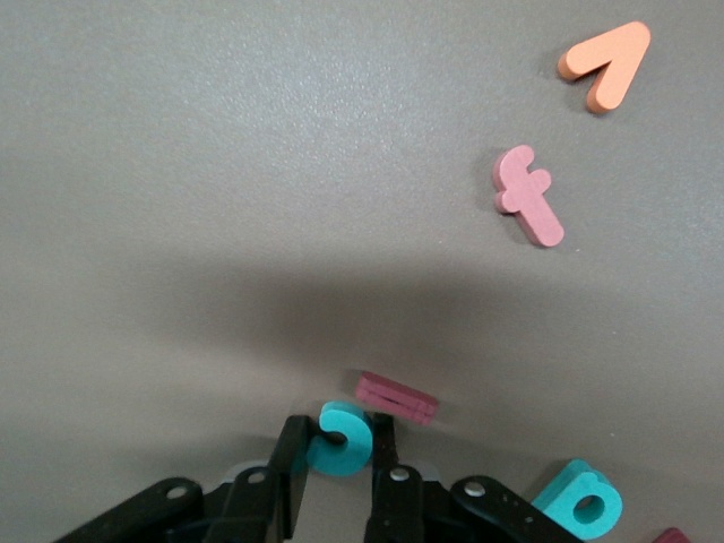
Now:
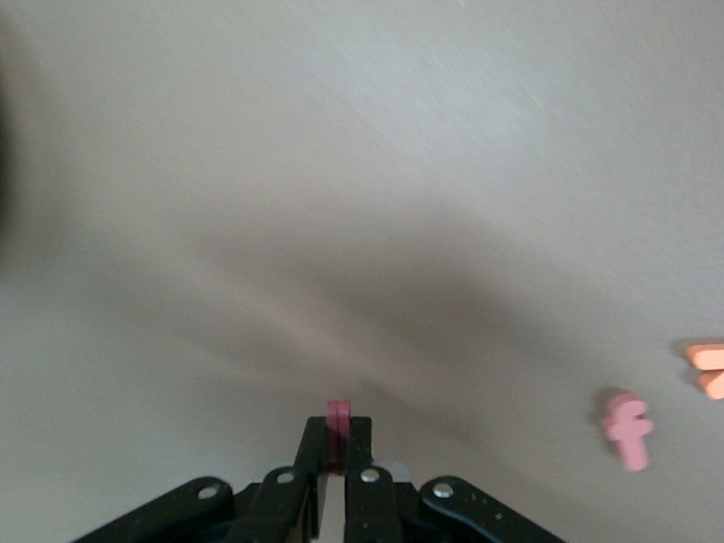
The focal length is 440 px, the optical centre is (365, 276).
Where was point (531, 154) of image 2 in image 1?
out of view
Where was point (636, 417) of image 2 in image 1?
[526, 171]
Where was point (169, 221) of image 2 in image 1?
out of view
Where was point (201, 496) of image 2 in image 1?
on the gripper
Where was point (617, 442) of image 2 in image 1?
[517, 214]
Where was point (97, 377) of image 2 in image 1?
out of view
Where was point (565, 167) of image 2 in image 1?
out of view
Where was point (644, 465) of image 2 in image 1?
[559, 236]
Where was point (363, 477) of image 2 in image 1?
on the gripper
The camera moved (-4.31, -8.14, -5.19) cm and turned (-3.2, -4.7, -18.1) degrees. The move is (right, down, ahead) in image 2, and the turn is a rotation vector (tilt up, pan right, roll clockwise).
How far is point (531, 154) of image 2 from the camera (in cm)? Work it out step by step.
In image 1: out of view, so can't triangulate
Depth ≈ 17.3 cm
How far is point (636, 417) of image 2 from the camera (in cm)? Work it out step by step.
In image 1: (526, 171)
Lens distortion: small
Without the rotation = (526, 171) rotated by (3.2, 4.7, 18.1) degrees = (600, 205)
Shift in y = 205 - 417 = -212 px
Pixels from centre = 205 - 276 = -71 px
Depth = (focal length · move down - pixels from centre · move ahead) / shift = (440 · (-8.14) - (-71) · (-5.19)) / (-212) = (-3581.6 - 368.49) / (-212) = -3950.09 / (-212) = 18.6 cm
